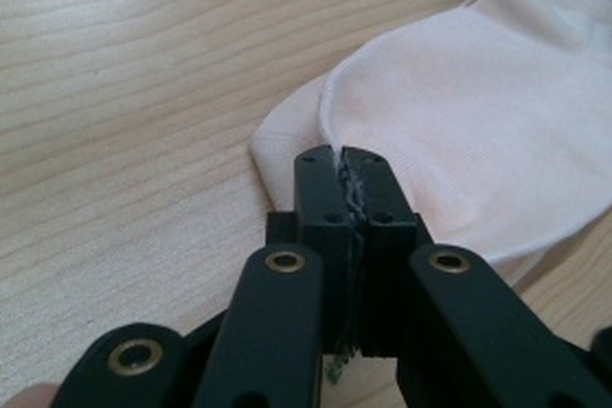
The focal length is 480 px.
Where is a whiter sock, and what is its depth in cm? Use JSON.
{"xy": [516, 102], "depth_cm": 16.3}
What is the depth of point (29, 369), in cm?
9.2
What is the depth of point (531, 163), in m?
0.147
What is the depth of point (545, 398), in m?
0.048
